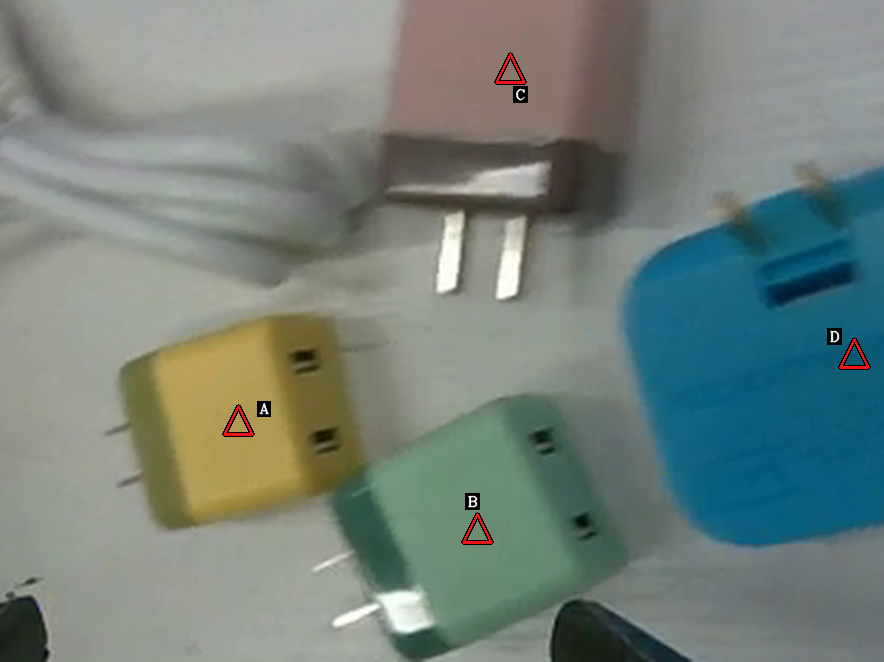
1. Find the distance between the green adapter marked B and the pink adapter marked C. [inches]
3.3 in
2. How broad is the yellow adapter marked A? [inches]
2.0 in
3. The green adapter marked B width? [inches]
1.9 in
